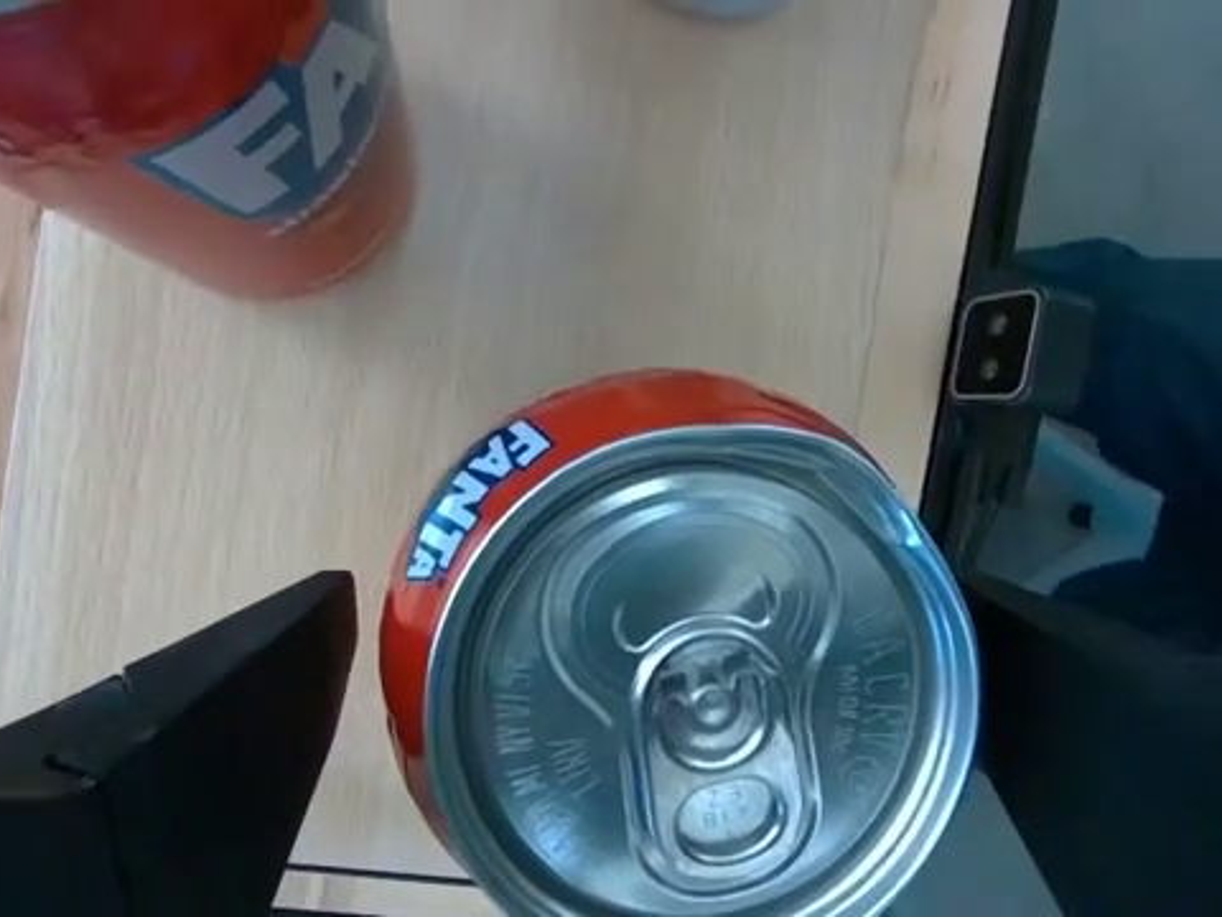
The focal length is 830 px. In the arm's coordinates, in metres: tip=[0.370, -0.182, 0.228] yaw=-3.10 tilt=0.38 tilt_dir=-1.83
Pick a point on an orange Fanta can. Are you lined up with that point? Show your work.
Orange Fanta can: pixel (686, 648)
Where the gripper would land: (652, 608)
Gap right in the picture ≈ -0.002 m
Gap up in the picture ≈ 0.000 m
Picture right, in the arm's axes = (cos(yaw), sin(yaw)) = (cos(-3.10), sin(-3.10)) = (-0.999, -0.042)
Picture up, in the arm's axes = (-sin(yaw), cos(yaw)) = (0.042, -0.999)
Move = gap right × picture right + gap up × picture up = -0.002 × (-0.999, -0.042) + 0.000 × (0.042, -0.999) = (0.002, 0.000) m
Target = tip + move = (0.370, -0.182) + (0.002, 0.000) = (0.372, -0.182) m
Distance to move = √(0.002² + 0.000²) = 0.002 m
Lined up (within 0.02 m)? 0.002 < 0.02, so yes
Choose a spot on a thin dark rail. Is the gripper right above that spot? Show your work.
Thin dark rail: pixel (1004, 205)
Where the gripper would land: (652, 608)
Gap right in the picture ≈ 0.210 m
Gap up in the picture ≈ 0.139 m
Picture right, in the arm's axes = (cos(yaw), sin(yaw)) = (cos(-3.10), sin(-3.10)) = (-0.999, -0.042)
Picture up, in the arm's axes = (-sin(yaw), cos(yaw)) = (0.042, -0.999)
Move = gap right × picture right + gap up × picture up = 0.210 × (-0.999, -0.042) + 0.139 × (0.042, -0.999) = (-0.204, -0.148) m
Target = tip + move = (0.370, -0.182) + (-0.204, -0.148) = (0.166, -0.330) m
Distance to move = √((-0.204)² + (-0.148)²) = 0.252 m
Lined up (within 0.02 m)? 0.252 ≥ 0.02, so no
